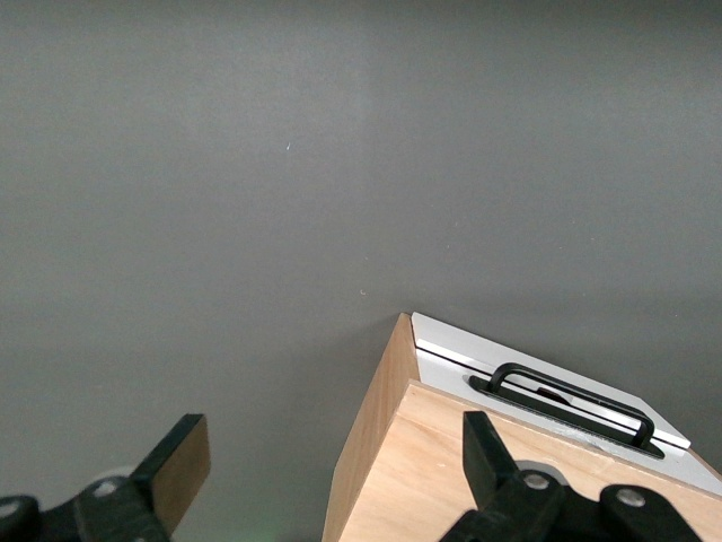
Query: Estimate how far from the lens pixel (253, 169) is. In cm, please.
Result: 54.4 cm
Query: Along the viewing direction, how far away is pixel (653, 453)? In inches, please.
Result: 16.5 in
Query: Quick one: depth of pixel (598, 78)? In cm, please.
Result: 50.4 cm
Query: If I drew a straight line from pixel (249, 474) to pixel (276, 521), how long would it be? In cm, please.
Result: 8.6 cm
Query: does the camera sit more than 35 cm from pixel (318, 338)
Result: Yep
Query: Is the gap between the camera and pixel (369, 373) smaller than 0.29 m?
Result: Nope
